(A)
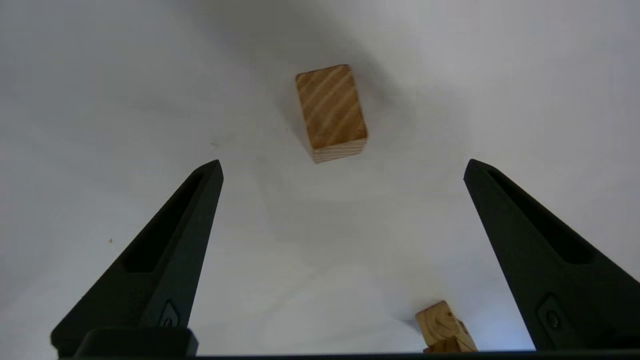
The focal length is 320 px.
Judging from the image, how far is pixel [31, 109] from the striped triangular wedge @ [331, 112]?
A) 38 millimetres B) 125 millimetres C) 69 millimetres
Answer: B
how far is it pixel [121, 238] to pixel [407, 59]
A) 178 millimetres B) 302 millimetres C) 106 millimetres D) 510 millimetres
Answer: A
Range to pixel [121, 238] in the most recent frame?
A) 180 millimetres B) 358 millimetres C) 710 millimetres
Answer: A
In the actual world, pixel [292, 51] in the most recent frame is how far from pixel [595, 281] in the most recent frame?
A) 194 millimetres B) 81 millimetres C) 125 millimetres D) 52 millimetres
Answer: C
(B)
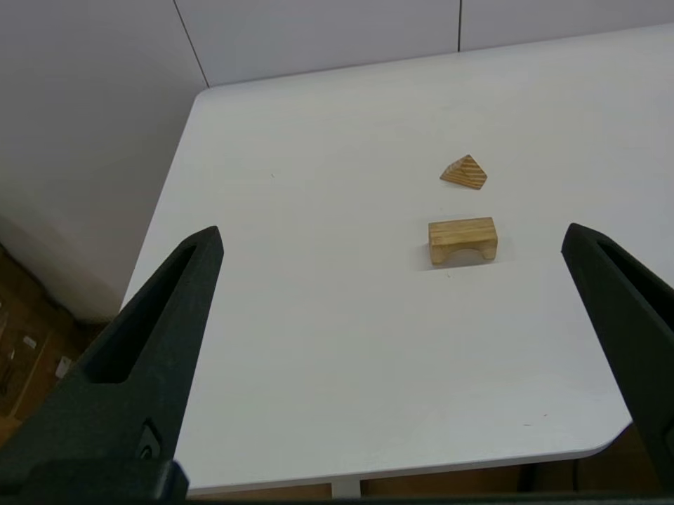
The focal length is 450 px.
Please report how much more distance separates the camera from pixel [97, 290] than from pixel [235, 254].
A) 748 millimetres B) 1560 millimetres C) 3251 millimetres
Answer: A
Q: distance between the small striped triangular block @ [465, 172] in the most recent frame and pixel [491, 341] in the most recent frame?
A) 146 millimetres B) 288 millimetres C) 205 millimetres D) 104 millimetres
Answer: C
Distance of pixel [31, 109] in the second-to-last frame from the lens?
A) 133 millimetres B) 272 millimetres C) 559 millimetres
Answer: A
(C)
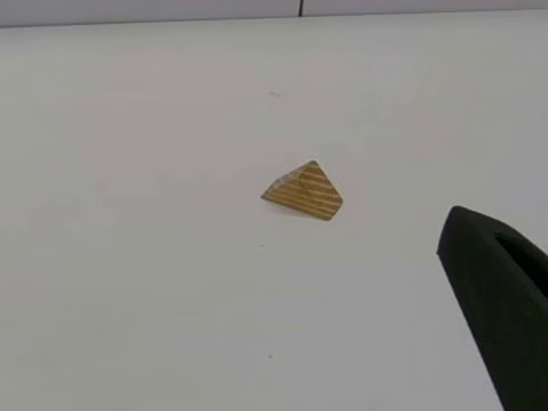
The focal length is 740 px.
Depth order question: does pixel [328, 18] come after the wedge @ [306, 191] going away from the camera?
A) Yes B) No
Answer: A
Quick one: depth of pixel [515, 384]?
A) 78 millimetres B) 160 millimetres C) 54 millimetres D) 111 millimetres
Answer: D
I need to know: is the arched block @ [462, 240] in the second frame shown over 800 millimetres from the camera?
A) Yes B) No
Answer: B
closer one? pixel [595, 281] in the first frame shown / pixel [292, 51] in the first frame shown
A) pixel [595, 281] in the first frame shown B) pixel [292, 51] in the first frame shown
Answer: A
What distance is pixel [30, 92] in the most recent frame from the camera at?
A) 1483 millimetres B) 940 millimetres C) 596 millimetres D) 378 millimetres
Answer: C
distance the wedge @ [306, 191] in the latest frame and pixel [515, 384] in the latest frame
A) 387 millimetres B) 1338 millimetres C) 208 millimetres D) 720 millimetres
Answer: A
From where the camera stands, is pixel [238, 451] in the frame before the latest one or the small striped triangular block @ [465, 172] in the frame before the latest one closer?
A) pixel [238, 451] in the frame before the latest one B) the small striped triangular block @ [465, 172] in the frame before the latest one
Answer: A
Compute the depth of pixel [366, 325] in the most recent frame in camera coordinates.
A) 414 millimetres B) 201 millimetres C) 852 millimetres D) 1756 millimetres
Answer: A
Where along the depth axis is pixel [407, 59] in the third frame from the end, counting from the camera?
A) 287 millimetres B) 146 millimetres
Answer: B
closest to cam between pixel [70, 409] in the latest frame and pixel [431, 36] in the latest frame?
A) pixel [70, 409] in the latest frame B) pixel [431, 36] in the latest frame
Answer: A
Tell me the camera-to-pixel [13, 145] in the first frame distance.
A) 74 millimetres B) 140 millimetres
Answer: B
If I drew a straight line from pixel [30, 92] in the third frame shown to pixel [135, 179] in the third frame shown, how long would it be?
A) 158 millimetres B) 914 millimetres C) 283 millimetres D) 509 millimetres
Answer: A
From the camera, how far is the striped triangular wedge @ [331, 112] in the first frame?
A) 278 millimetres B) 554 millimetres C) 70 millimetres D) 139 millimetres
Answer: D
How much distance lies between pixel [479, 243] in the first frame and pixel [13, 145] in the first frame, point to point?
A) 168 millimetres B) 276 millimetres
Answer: B
